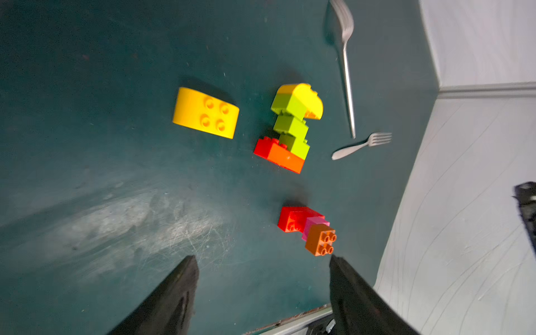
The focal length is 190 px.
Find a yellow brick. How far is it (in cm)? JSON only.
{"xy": [203, 113], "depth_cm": 17.6}
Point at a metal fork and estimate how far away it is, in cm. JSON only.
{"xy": [378, 138], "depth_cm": 45.2}
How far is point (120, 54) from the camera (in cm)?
14.8
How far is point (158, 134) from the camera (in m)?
0.17
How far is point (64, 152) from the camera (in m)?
0.14
